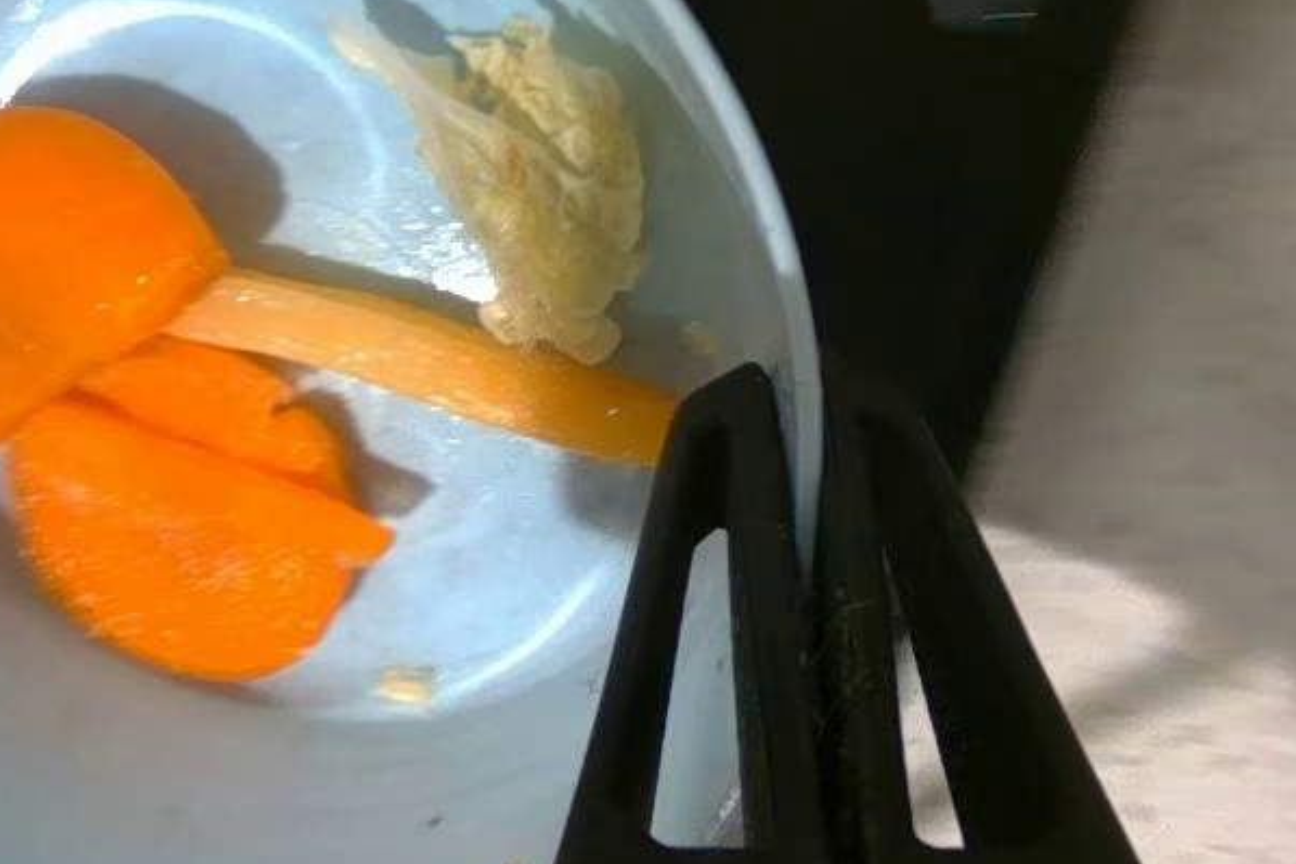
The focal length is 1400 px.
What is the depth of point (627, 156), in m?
0.147
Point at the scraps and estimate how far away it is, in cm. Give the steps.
Position in the image: (157, 393)
Edge pixels: (113, 363), (332, 439)
Size in the image = √((332 - 113)² + (439 - 363)²) = 232 px
True size ≈ 2.6 cm
Depth = focal length × true size / size in the image = 1400 × 2.6 / 232 = 15.7 cm
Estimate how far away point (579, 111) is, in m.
0.145
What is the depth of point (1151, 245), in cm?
15.8
